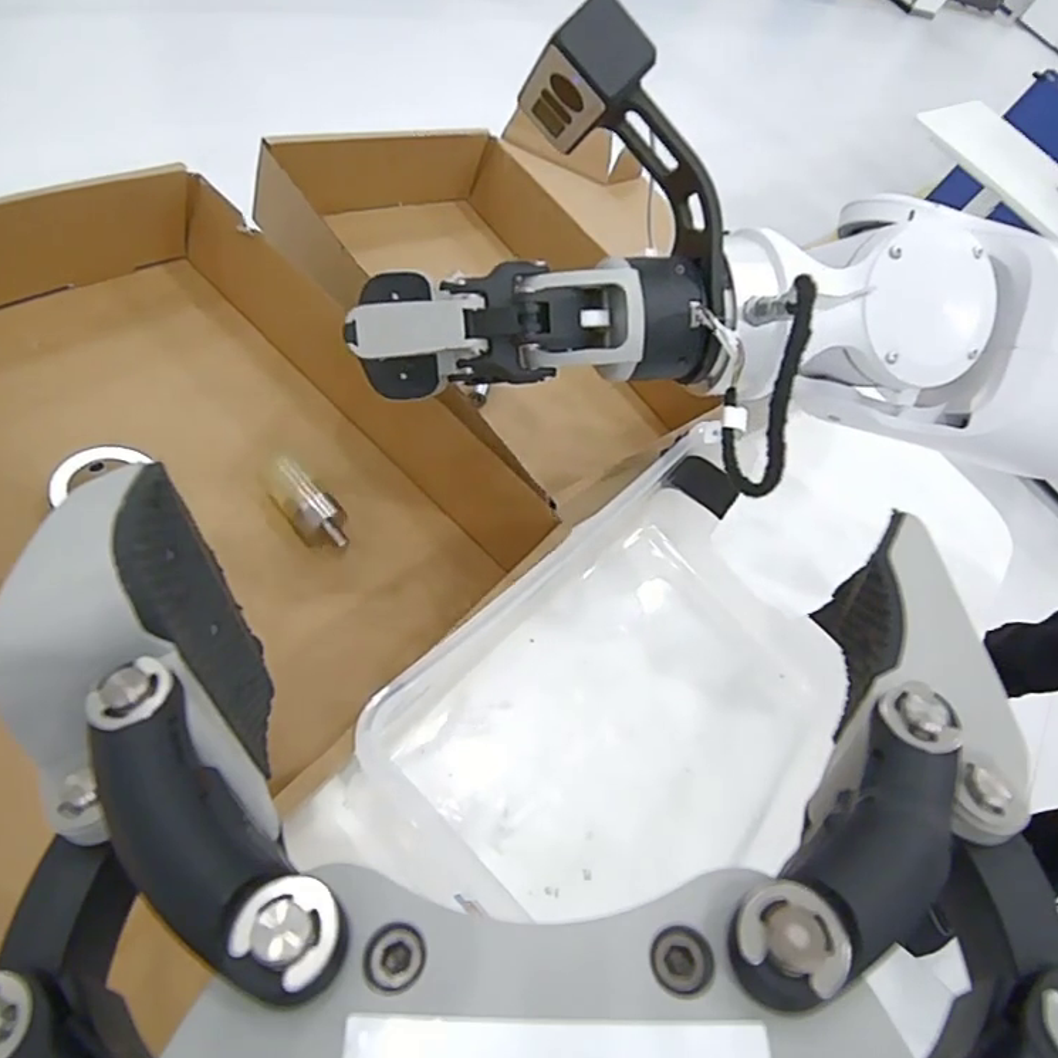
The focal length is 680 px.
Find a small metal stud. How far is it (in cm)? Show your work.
Location: (303, 497)
Edge pixels: (274, 460), (341, 549)
Span in the image = sqrt((341 - 274)^2 + (549 - 460)^2) = 111 px
Physical span: about 6.4 cm
Depth = focal length * physical span / span in the image = 680 * 6.4 / 111 = 39.2 cm
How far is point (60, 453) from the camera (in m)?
0.334
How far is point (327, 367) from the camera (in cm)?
42.6
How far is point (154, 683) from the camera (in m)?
0.079
